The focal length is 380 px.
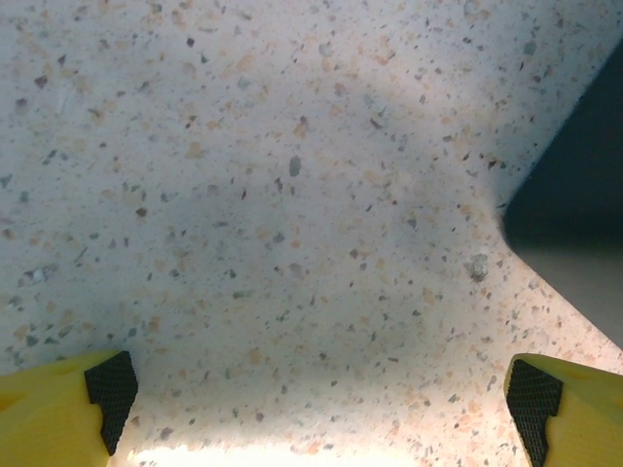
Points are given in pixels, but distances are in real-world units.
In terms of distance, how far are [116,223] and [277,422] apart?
0.068 metres

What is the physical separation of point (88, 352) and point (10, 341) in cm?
1.7

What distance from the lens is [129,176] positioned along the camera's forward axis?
9.5 centimetres

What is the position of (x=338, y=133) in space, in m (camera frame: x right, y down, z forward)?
(0.007, -0.028, 0.106)

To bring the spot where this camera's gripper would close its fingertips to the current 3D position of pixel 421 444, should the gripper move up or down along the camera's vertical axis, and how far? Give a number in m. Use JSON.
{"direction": "down", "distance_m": 0.029}

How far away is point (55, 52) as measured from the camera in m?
0.091

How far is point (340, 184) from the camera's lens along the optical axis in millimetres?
106

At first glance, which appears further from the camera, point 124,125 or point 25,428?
point 124,125

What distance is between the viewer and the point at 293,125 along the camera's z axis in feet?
0.338

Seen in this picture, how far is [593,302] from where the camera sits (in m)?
0.103

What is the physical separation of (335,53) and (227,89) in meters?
0.032

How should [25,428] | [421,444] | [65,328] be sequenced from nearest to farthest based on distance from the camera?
[25,428] → [65,328] → [421,444]

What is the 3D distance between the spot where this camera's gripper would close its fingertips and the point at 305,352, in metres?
0.012

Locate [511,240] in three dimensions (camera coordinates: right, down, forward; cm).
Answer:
(6.1, 0.2, 11.4)

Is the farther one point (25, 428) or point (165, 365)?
point (165, 365)

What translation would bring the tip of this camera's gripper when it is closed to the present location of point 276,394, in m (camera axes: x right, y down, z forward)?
(-0.011, 0.010, 0.010)

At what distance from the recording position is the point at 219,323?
0.328 feet

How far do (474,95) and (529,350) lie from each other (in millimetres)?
82

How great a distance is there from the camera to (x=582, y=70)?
12.3 centimetres

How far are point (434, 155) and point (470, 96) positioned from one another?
0.072 ft

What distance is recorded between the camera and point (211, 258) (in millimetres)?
99

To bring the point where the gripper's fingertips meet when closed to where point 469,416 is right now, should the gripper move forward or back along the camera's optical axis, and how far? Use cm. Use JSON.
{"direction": "forward", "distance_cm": 2.3}

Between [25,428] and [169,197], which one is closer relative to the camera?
[25,428]

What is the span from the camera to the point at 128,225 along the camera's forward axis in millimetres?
95

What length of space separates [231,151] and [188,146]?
0.011m

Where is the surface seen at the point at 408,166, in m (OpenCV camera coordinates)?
(0.028, -0.019, 0.110)

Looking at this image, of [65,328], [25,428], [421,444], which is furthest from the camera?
[421,444]
